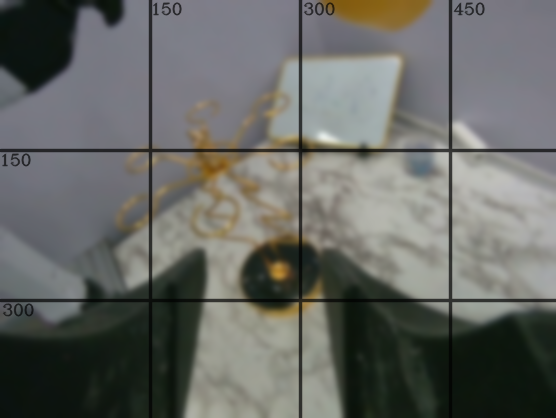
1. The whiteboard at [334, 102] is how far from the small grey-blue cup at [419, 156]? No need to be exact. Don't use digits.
Nine inches
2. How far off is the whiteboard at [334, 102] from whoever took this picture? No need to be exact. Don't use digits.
Thirty-one inches
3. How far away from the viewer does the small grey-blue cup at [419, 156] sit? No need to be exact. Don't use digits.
Twenty-six inches
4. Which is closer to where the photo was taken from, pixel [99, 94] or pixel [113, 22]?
Pixel [113, 22]
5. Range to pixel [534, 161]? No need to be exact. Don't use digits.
Twenty-four inches
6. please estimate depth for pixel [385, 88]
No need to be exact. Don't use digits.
Twenty-nine inches
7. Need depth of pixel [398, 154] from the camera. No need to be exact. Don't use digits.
Twenty-nine inches
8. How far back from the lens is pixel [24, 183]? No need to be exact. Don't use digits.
Twenty-seven inches
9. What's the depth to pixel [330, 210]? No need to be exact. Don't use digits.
Twenty-seven inches
